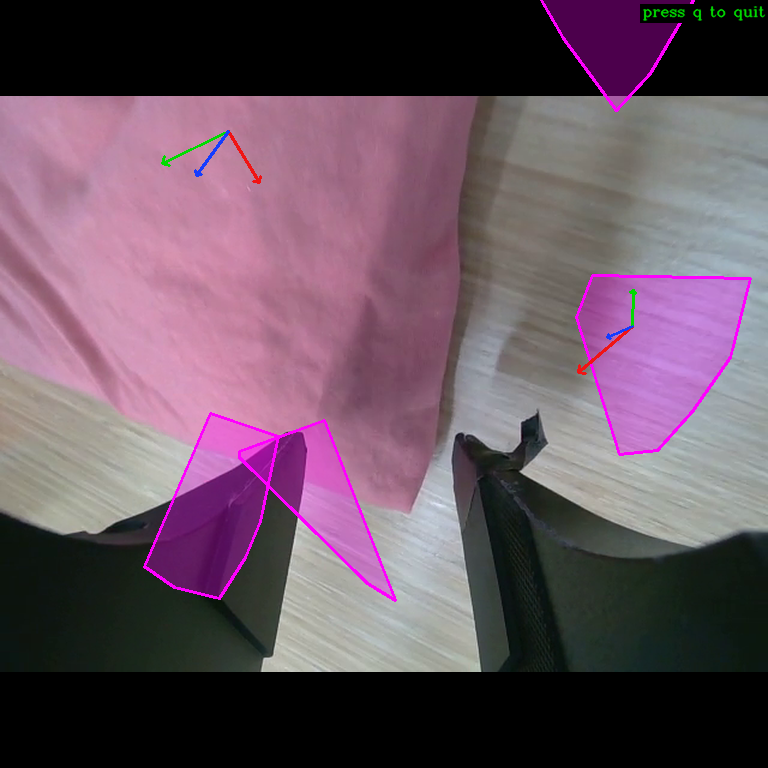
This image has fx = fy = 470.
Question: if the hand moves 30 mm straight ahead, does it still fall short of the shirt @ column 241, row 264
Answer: Yes

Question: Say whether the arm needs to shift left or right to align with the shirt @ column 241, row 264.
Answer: left

